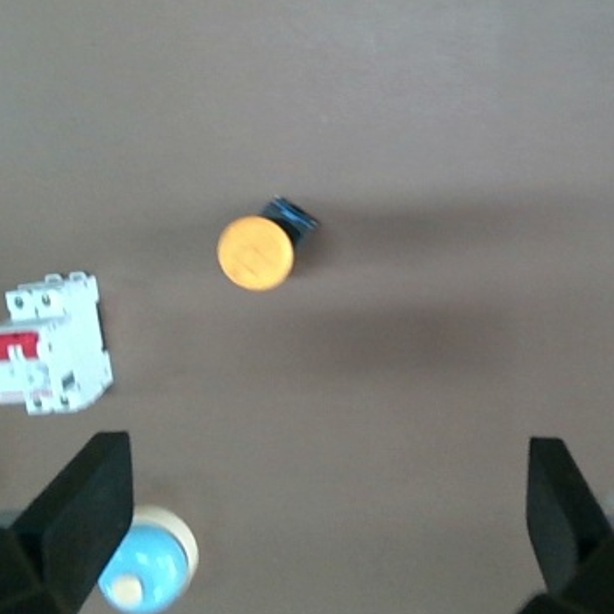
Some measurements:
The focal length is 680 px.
2.1 cm of clearance, enough for the yellow button at (255, 248)?
Answer:
no
Tell me the distance between the camera and the breaker.
Answer:
38.8 cm
How far is the yellow button at (255, 248) from me, looking through this camera?
Answer:
35.5 cm
